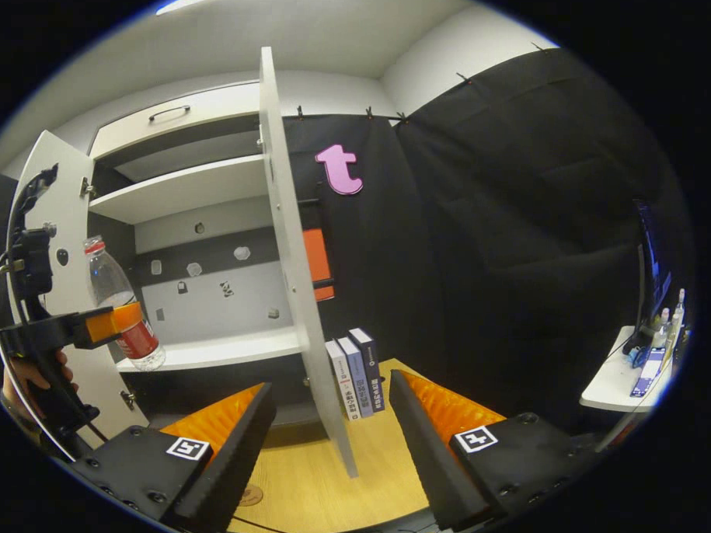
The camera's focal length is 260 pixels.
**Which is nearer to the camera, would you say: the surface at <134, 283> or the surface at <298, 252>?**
the surface at <298, 252>

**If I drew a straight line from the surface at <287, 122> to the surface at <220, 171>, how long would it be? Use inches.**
34.4 in

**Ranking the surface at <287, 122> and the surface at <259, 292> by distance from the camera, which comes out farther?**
the surface at <287, 122>

